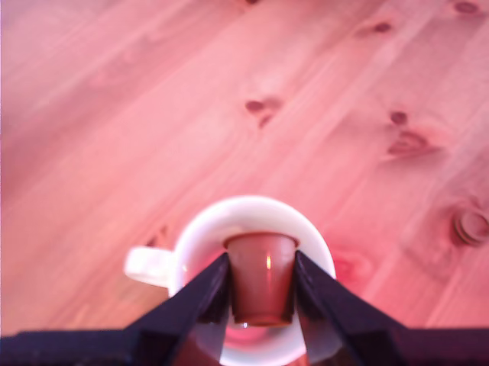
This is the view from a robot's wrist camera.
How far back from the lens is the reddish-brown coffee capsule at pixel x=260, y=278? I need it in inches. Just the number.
4.3
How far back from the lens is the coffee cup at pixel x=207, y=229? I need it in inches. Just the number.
7.1
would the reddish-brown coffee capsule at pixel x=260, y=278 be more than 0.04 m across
nope
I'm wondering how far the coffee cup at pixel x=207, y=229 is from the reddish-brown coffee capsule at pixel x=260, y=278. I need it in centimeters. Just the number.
7.5
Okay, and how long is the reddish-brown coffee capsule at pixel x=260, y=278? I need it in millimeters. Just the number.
29
